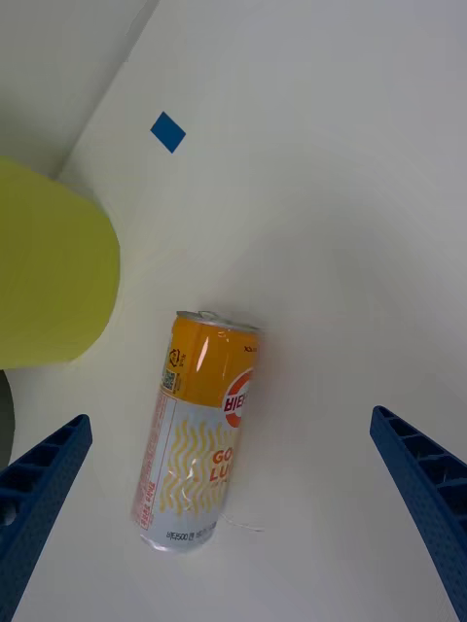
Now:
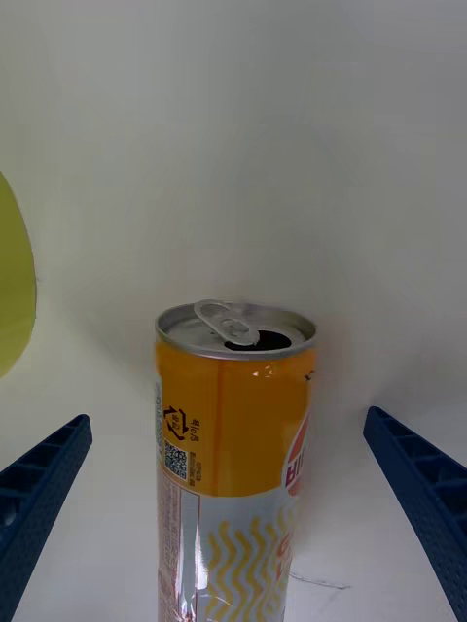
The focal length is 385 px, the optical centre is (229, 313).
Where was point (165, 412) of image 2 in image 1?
[170, 353]
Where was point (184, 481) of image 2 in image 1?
[170, 391]
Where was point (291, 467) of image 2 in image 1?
[229, 400]
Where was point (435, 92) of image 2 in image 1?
[334, 225]
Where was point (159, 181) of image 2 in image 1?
[200, 250]
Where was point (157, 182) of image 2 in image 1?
[199, 250]
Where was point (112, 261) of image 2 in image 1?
[164, 291]
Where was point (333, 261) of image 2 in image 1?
[280, 302]
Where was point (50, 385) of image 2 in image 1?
[104, 367]
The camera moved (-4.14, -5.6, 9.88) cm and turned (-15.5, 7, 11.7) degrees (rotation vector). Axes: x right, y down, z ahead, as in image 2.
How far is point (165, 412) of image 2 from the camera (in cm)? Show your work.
Same point in image 1: (170, 353)
Lens distortion: small
Corrected for the turn = (170, 353) rotated by (15.5, -7, -11.7) degrees = (119, 265)
Disparity in y = 265 - 412 = -147 px
Pixels from centre = 265 - 313 = -48 px
Depth = (focal length · move down - pixels from centre · move ahead) / disparity = (385 · (-5.6) - (-48) · 9.88) / (-147) = (-2156 - (-474.24)) / (-147) = -1681.76 / (-147) = 11.4 cm
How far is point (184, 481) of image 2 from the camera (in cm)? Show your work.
Same point in image 1: (170, 391)
Lens distortion: small
Corrected for the turn = (170, 391) rotated by (15.5, -7, -11.7) degrees = (129, 302)
Disparity in y = 302 - 481 = -179 px
Pixels from centre = 302 - 313 = -11 px
Depth = (focal length · move down - pixels from centre · move ahead) / disparity = (385 · (-5.6) - (-11) · 9.88) / (-179) = (-2156 - (-108.68)) / (-179) = -2047.32 / (-179) = 11.4 cm
